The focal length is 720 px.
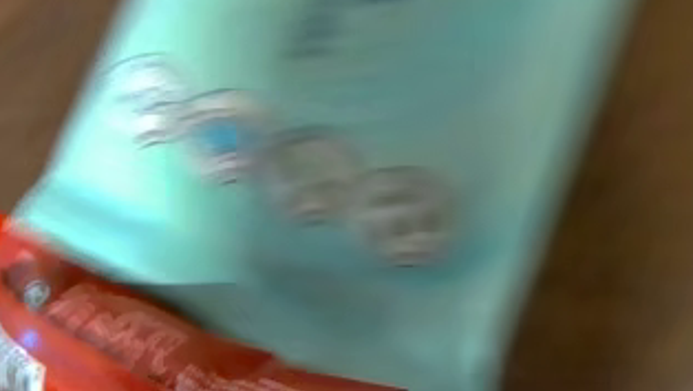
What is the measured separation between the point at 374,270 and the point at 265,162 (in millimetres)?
23

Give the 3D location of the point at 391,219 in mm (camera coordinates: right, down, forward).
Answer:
(7, 4, 108)

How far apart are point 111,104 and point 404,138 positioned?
1.99 inches

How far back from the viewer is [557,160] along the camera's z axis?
10.9 cm

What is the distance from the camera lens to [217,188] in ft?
0.371

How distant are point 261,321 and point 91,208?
0.035 metres

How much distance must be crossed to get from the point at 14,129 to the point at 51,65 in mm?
15

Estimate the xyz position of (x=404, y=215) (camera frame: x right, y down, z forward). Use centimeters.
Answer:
(0.9, 0.3, 10.8)

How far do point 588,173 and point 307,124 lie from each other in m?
0.046

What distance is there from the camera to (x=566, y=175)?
0.116 meters

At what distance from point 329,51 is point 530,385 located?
63 millimetres

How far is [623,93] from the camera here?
114 mm

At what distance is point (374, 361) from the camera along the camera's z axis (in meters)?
0.109

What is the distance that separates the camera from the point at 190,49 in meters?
0.113

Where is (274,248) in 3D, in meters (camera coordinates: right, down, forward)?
(-0.011, 0.008, 0.112)

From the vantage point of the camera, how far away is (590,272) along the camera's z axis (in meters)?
0.115

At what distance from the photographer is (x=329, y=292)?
0.111m

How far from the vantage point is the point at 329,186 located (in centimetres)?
10.9
